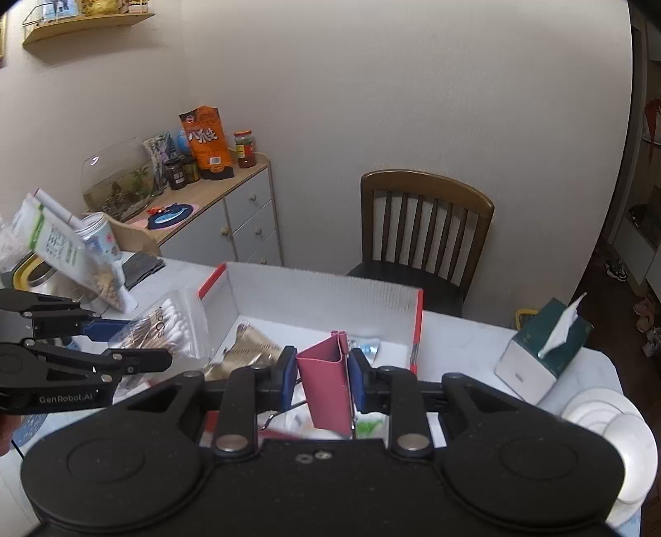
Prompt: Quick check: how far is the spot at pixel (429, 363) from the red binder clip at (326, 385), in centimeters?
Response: Close to 31.8 cm.

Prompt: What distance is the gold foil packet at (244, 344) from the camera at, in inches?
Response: The depth is 13.9 in.

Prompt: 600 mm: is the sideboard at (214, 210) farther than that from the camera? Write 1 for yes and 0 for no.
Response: 1

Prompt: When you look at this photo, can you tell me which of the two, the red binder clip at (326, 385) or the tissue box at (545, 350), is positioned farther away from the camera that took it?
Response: The tissue box is the farther one.

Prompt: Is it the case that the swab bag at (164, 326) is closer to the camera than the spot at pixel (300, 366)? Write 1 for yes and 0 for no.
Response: 0

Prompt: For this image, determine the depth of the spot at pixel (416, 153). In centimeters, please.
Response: 91.6 cm or so.

